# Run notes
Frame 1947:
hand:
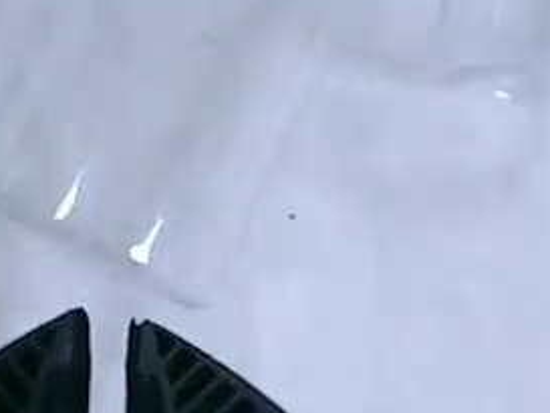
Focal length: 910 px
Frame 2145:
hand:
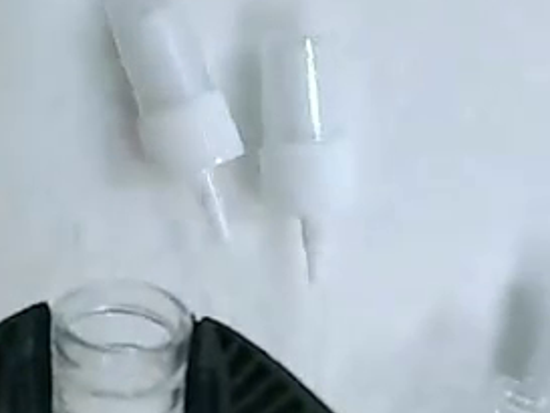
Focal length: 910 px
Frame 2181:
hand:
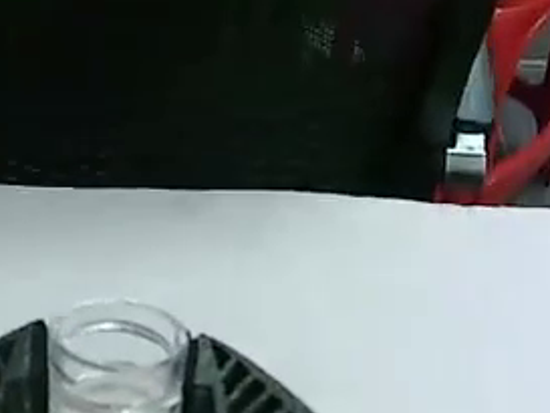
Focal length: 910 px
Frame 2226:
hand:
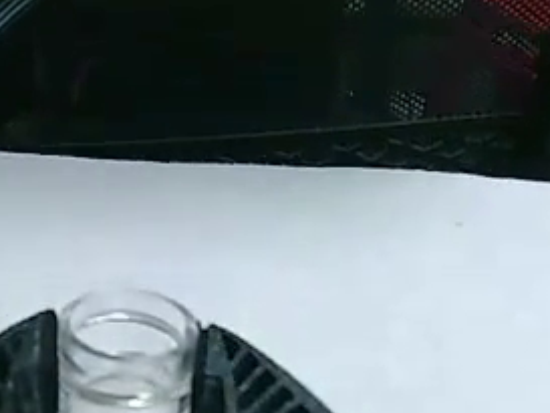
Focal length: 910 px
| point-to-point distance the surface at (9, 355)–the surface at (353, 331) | 218 mm |
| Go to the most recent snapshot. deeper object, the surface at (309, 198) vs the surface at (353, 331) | the surface at (309, 198) |
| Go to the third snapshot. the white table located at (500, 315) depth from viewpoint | 434 mm |
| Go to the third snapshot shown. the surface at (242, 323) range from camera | 424 mm |
